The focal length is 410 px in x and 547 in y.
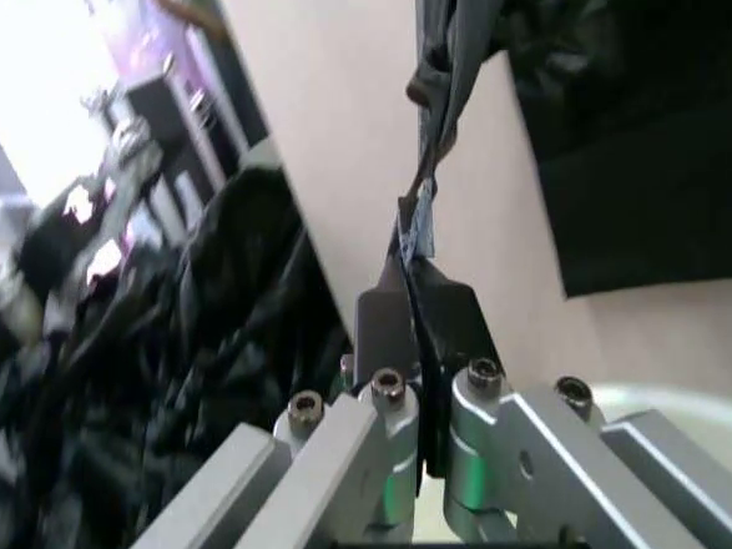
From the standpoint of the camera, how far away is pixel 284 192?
0.81m

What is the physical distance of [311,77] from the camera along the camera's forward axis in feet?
2.01

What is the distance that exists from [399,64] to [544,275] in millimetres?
261

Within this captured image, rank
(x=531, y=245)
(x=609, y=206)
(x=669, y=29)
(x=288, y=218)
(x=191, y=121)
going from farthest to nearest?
(x=191, y=121) > (x=288, y=218) > (x=531, y=245) > (x=609, y=206) > (x=669, y=29)

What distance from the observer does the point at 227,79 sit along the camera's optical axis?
4.430 ft

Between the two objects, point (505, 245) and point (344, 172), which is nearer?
point (505, 245)

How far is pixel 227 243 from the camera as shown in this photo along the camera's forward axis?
74.3 cm

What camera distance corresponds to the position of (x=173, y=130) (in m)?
1.15

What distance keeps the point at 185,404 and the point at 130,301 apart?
22.6 centimetres

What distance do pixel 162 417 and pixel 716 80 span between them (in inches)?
32.43

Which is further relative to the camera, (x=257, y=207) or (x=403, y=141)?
(x=257, y=207)

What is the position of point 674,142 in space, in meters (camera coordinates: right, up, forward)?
(0.248, 0.079, 0.323)

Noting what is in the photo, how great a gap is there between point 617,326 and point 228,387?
602 mm

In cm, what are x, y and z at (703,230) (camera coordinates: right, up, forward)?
(27.6, 2.7, 32.8)

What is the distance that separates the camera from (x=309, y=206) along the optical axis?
29.02 inches

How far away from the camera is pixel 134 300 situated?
2.677 feet

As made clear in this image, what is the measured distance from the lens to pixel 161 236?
1100 millimetres

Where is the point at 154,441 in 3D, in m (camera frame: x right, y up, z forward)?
(-0.386, -0.227, 0.729)

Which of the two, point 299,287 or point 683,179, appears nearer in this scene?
point 683,179

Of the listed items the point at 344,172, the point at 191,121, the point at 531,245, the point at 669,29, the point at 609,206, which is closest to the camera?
the point at 669,29

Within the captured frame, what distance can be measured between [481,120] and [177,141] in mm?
976

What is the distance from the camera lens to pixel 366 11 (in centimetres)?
50.8

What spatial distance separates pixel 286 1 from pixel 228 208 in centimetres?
30.6
